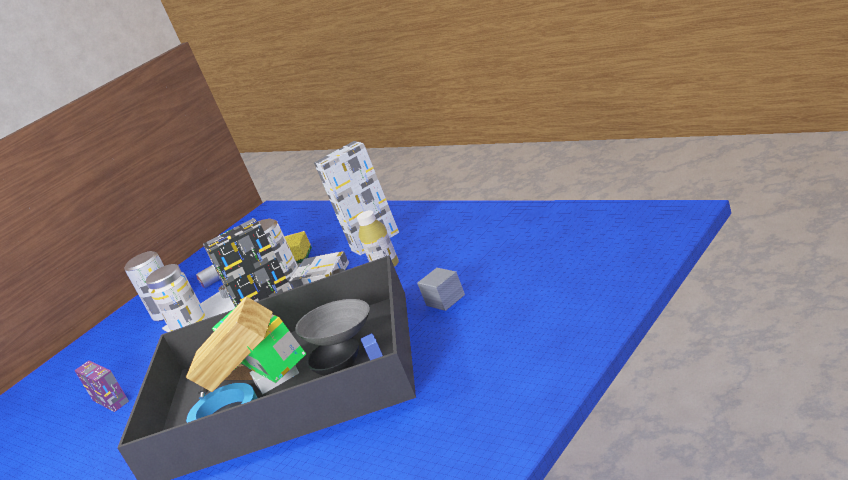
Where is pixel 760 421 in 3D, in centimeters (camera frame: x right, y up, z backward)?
(76.8, -41.4, -206.9)

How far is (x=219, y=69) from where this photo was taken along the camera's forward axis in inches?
205.18

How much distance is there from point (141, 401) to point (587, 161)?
2635mm

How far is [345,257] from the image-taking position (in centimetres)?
165.0

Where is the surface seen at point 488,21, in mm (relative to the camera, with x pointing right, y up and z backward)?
(273, 925, -3839)

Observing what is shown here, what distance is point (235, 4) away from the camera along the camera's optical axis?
15.769 feet

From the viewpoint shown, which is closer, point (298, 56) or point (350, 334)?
point (350, 334)

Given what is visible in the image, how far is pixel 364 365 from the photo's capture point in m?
1.189

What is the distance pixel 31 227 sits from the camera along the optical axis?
5.742 ft

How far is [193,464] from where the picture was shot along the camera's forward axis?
48.68 inches

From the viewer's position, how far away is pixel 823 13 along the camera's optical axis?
2977 mm

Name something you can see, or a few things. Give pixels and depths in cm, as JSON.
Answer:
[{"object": "block", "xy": [371, 347], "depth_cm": 132.4}, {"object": "cube", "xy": [441, 289], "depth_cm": 138.1}]

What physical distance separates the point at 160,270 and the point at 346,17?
2.963 meters

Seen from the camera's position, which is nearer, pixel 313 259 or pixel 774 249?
pixel 313 259

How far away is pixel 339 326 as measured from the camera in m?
1.394

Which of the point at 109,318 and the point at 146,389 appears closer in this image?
the point at 146,389

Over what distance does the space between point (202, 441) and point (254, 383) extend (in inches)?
7.16

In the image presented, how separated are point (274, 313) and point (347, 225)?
0.249 m
